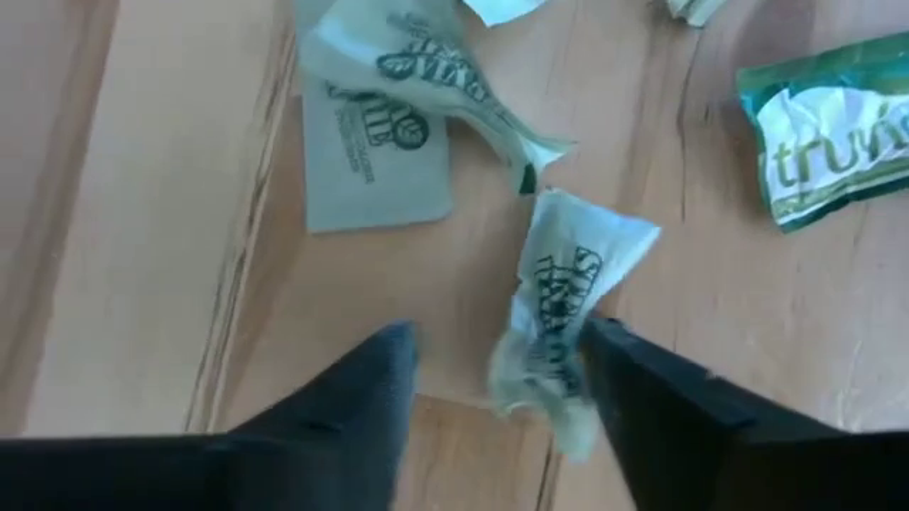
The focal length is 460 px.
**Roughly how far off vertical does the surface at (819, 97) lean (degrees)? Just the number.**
87

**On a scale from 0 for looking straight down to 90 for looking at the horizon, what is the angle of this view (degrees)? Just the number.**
2

